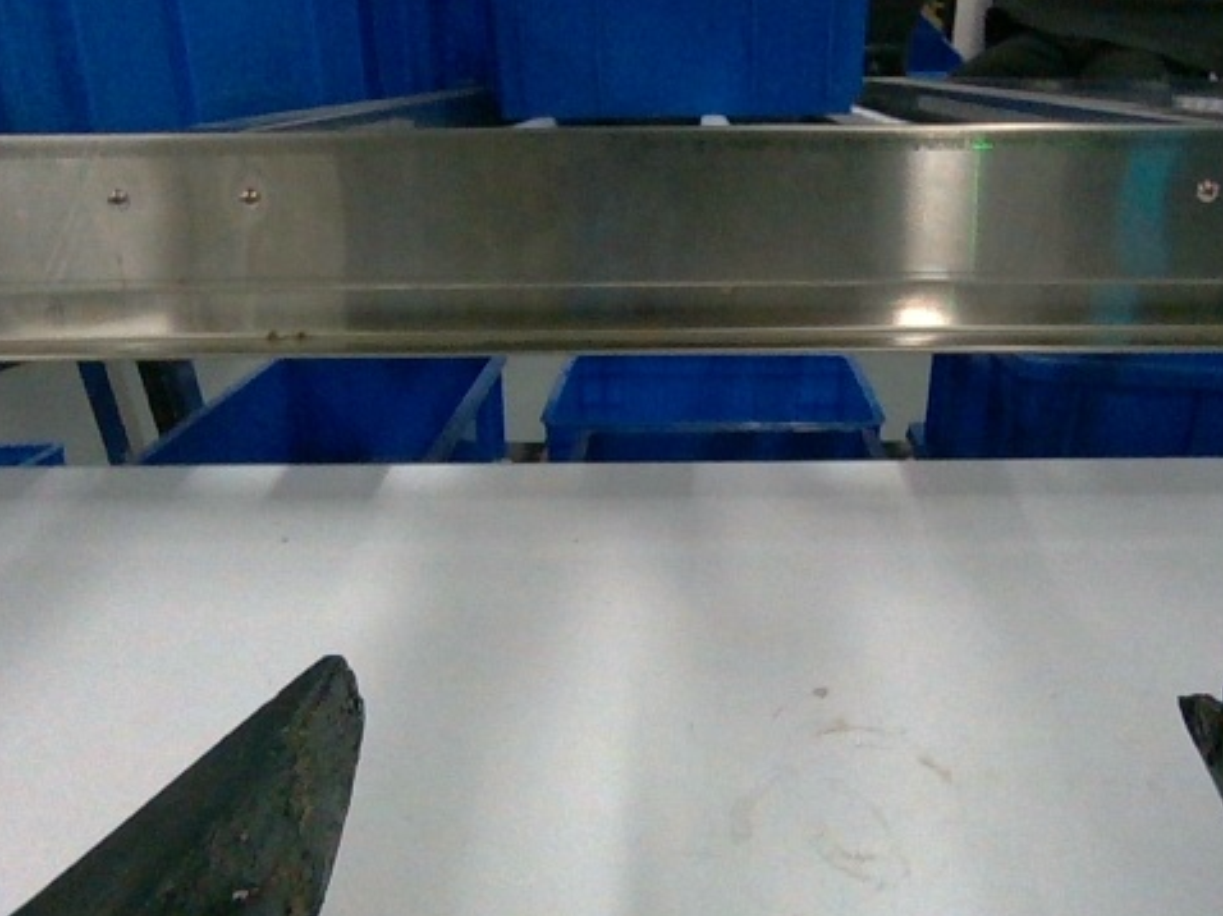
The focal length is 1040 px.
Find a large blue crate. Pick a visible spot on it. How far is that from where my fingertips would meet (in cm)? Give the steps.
Where the fingertips would meet: pixel (795, 697), depth ≈ 10.0 cm
Large blue crate: pixel (717, 3), depth ≈ 87.8 cm
Forward = object depth − fingertip depth = 87.8 − 10.0 = 77.8 cm
Right of the fingertips ≈ 0.2 cm
Down from the fingertips ≈ -41.4 cm
Total distance = √(forward² + right² + down²) = √(77.8² + 0.2² + (-41.4)²) = 88.1 cm
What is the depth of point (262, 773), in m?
0.080
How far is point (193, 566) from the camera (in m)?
0.469
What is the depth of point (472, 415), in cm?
128.6
